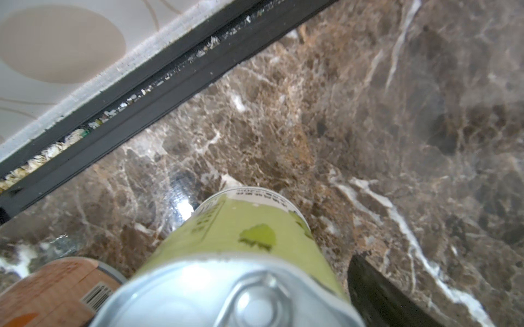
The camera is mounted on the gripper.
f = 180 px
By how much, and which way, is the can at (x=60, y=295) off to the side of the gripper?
Left: 3.5 inches
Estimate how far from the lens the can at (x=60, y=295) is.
3.3 inches
